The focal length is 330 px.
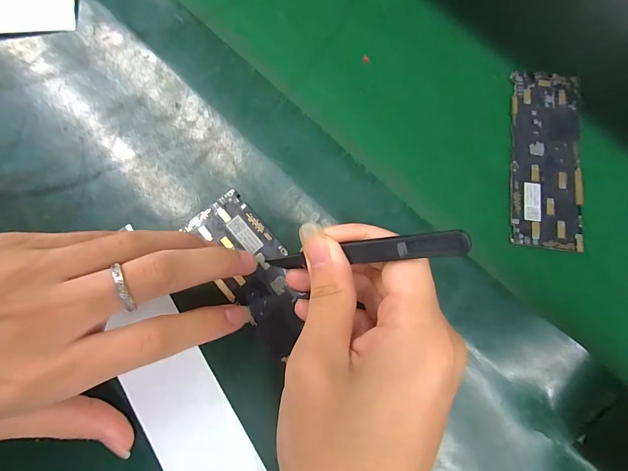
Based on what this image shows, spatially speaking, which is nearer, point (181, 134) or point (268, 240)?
point (268, 240)

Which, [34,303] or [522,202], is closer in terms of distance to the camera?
[34,303]

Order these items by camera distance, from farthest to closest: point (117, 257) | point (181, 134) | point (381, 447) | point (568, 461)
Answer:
point (181, 134) → point (568, 461) → point (117, 257) → point (381, 447)

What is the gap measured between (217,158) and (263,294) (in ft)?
0.452

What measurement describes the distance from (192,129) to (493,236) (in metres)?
0.233

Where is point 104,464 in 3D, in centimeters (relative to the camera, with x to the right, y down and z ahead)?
(-11.7, 12.8, 18.5)

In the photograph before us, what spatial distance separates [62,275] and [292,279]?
4.17 inches

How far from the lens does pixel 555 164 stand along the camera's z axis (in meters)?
0.218

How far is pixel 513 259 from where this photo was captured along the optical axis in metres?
0.203

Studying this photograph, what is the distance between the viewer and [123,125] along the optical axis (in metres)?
0.269

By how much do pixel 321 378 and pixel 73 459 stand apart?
0.165 meters

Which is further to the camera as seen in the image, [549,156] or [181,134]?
[181,134]

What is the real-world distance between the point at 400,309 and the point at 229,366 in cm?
11.3

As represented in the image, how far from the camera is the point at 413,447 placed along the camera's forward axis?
0.121 metres

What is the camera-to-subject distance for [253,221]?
20.6 cm

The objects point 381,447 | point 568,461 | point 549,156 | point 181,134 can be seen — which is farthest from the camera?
point 181,134

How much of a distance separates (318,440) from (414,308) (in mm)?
60

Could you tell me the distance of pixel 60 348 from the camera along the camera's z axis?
134 millimetres

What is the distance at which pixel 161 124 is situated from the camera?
26.8 centimetres

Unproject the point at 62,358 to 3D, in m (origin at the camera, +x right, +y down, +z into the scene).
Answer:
(-0.101, 0.049, 0.133)

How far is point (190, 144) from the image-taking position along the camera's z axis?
27.3cm

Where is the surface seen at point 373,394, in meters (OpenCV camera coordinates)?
(0.021, 0.057, 0.118)

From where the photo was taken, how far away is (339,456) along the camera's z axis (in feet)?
0.388
